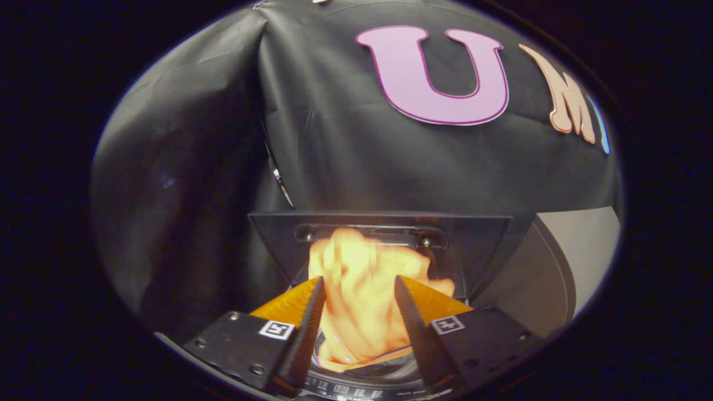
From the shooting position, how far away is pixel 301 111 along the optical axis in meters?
0.329

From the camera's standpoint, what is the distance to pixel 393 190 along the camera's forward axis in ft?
1.343

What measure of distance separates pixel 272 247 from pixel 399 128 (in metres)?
0.346

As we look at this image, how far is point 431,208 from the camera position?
0.405m

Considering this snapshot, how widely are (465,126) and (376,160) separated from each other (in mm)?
211

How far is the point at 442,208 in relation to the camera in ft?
1.307

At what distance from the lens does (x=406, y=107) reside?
29.8 cm

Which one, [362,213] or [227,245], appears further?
[227,245]

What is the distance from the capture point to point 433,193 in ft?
1.275

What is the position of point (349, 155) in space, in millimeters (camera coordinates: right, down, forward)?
(-24, -134, 388)

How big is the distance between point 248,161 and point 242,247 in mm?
218

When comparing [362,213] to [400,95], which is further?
[400,95]

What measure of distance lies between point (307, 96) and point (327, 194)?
0.895 ft

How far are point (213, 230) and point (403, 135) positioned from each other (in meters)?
0.435

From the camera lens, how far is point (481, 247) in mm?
184

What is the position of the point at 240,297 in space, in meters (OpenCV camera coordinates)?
(-0.293, 0.251, 0.320)

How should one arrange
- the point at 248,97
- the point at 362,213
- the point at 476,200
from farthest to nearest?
the point at 476,200, the point at 248,97, the point at 362,213

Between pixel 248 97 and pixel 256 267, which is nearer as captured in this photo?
pixel 248 97

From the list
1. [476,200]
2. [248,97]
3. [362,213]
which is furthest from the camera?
[476,200]

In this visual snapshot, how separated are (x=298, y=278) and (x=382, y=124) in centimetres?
38.6

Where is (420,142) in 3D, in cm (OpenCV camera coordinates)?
(12.3, -15.2, 33.6)

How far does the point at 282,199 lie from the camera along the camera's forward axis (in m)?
0.441

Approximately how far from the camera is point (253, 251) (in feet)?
1.192
